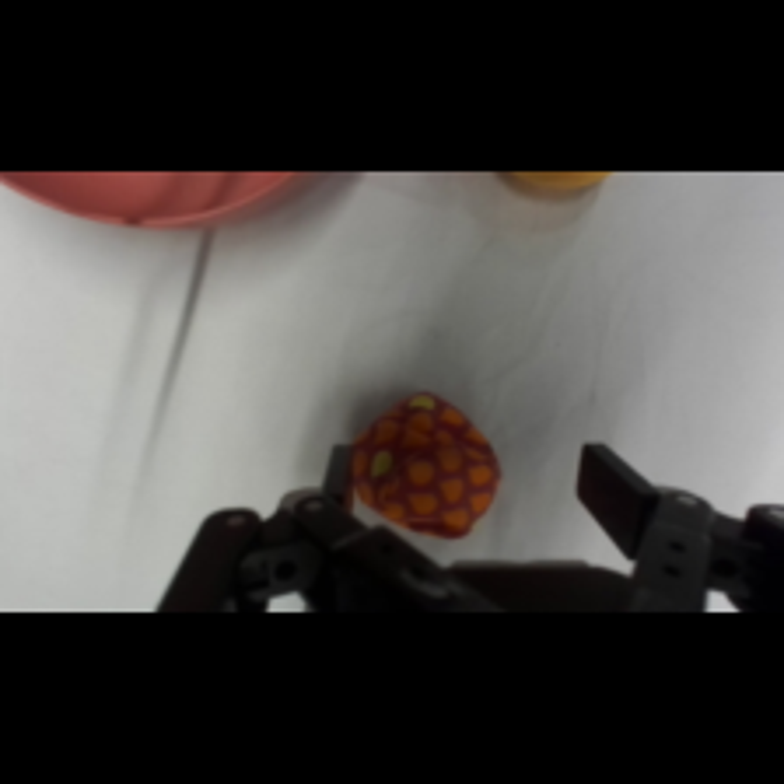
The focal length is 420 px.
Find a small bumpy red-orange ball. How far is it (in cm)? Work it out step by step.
Pixel: (428, 463)
Edge pixels: (376, 421), (475, 520)
Size in pixels = sqrt((475 - 376)^2 + (520 - 421)^2) = 140 px
Physical size: about 6.0 cm
Distance = focal length * physical size / size in pixels = 420 * 6.0 / 140 = 18.0 cm
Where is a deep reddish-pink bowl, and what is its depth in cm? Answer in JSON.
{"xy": [148, 194], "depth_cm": 19.2}
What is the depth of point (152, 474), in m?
0.219
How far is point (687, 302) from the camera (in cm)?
22.5
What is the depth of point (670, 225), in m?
0.219
